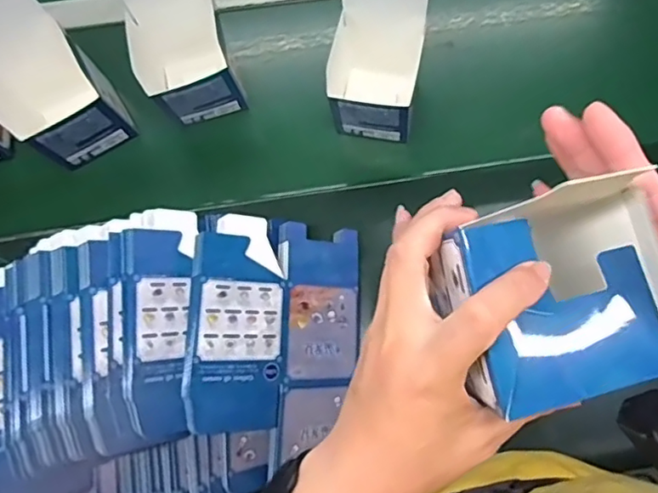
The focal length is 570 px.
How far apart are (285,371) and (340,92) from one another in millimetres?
304

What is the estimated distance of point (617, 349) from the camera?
0.239 metres

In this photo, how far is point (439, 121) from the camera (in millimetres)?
663

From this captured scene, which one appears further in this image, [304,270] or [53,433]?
[304,270]

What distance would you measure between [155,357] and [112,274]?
0.076 meters

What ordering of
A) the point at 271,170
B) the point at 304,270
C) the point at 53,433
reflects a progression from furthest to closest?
the point at 271,170 → the point at 304,270 → the point at 53,433

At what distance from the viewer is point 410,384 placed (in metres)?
0.240

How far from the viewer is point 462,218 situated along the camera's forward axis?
0.866 ft

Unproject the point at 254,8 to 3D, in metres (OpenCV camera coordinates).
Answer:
(-0.088, -0.291, 0.674)

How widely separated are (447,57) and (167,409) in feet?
1.545

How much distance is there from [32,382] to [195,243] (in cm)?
15.5

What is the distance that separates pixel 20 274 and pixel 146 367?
0.417 feet

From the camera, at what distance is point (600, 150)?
0.783 ft

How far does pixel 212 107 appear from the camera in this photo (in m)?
0.627

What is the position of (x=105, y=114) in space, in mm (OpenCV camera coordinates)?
(-221, -137, 592)

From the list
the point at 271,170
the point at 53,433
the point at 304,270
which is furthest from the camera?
the point at 271,170

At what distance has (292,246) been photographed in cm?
55.3

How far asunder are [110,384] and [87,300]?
6.7 cm

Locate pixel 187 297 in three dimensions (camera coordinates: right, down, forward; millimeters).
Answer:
(-117, 40, 516)

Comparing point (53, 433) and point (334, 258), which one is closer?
point (53, 433)

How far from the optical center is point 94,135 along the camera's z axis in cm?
60.9

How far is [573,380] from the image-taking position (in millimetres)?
237
